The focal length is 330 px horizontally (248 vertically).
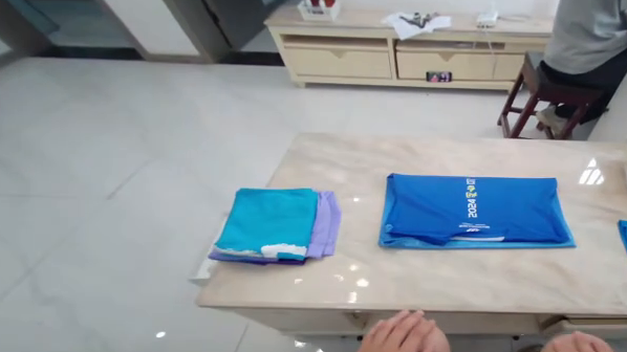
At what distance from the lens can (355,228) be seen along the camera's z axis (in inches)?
29.65

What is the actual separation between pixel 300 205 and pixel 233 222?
0.442ft

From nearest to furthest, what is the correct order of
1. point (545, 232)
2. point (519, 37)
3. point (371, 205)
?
1. point (545, 232)
2. point (371, 205)
3. point (519, 37)

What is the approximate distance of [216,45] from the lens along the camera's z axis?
293.9cm

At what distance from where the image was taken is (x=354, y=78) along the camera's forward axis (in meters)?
2.230

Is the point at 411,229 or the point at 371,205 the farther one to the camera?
the point at 371,205

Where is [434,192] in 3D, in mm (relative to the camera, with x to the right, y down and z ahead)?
(283, 45, 786)

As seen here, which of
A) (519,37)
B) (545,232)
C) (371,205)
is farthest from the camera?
(519,37)

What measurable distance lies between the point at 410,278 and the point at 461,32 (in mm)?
1854

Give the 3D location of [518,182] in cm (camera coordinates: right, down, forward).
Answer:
(50.8, 0.5, 74.9)

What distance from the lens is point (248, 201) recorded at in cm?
80.2

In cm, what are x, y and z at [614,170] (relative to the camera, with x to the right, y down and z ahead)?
(79.8, -5.0, 70.7)

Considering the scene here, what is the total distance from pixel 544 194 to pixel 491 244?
257 millimetres

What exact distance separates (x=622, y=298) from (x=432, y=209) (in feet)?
1.557

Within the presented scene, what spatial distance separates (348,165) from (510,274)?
577 millimetres

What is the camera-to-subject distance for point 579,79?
3.640 ft

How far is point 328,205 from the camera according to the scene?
812 mm

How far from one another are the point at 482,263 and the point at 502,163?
426mm

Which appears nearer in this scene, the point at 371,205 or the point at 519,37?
the point at 371,205

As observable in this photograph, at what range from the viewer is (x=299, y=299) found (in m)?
0.646

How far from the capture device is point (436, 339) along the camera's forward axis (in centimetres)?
37.7

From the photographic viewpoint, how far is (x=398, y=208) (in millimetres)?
767

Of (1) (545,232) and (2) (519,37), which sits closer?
(1) (545,232)
